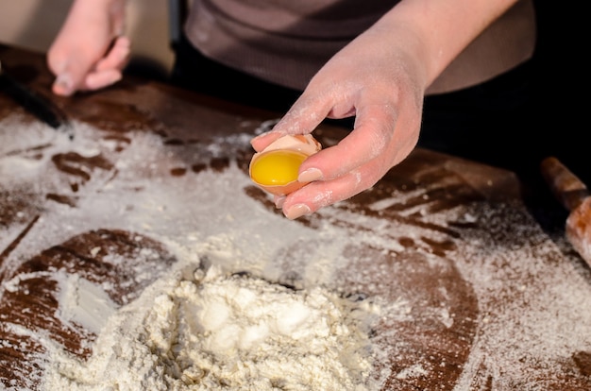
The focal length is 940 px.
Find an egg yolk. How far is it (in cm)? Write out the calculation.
Pixel: (277, 167)
Edges: (250, 176), (307, 156)
Apparent size = √((307 − 250)² + (176 − 156)²) = 60 px
Physical size ≈ 3.7 cm
Distance = focal length × physical size / apparent size = 940 × 3.7 / 60 = 58.0 cm
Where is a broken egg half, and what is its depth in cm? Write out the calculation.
Pixel: (282, 163)
Edges: (258, 185), (312, 137)
Apparent size = √((312 − 258)² + (185 − 137)²) = 72 px
Physical size ≈ 4.6 cm
Distance = focal length × physical size / apparent size = 940 × 4.6 / 72 = 60.1 cm
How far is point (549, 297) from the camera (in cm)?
63.6
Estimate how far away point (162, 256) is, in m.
0.661
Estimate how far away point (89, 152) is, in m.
0.756
